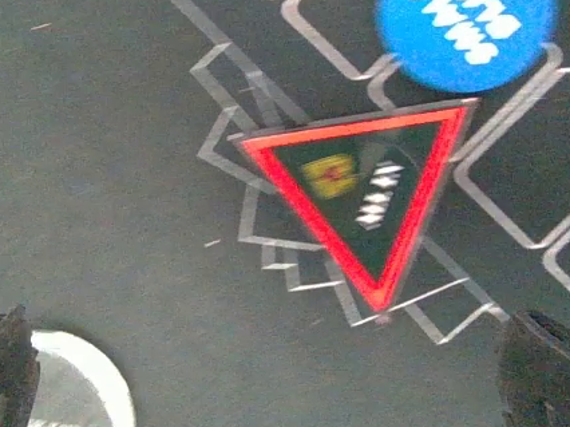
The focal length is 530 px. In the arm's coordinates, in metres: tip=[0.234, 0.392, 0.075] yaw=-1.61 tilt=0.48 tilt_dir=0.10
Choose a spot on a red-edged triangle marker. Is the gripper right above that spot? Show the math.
Red-edged triangle marker: pixel (360, 177)
Spot straight below the gripper: (279, 271)
Gap right in the picture ≈ 0.023 m
Gap up in the picture ≈ 0.029 m
Picture right, in the arm's axes = (cos(yaw), sin(yaw)) = (cos(-1.61), sin(-1.61)) = (-0.039, -0.999)
Picture up, in the arm's axes = (-sin(yaw), cos(yaw)) = (0.999, -0.039)
Move = gap right × picture right + gap up × picture up = 0.023 × (-0.039, -0.999) + 0.029 × (0.999, -0.039) = (0.028, -0.024) m
New position = tip + move = (0.234, 0.392) + (0.028, -0.024) = (0.262, 0.368) m
Distance to move = √(0.028² + (-0.024)²) = 0.037 m
Lined up (within 0.02 m)? 0.037 ≥ 0.02, so no
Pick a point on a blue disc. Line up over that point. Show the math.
Blue disc: pixel (464, 8)
Spot straight below the gripper: (279, 271)
Gap right in the picture ≈ 0.054 m
Gap up in the picture ≈ 0.077 m
Picture right, in the arm's axes = (cos(yaw), sin(yaw)) = (cos(-1.61), sin(-1.61)) = (-0.039, -0.999)
Picture up, in the arm's axes = (-sin(yaw), cos(yaw)) = (0.999, -0.039)
Move = gap right × picture right + gap up × picture up = 0.054 × (-0.039, -0.999) + 0.077 × (0.999, -0.039) = (0.075, -0.057) m
New position = tip + move = (0.234, 0.392) + (0.075, -0.057) = (0.309, 0.335) m
Distance to move = √(0.075² + (-0.057)²) = 0.094 m
Lined up already (within 0.02 m)? 0.094 ≥ 0.02, so no
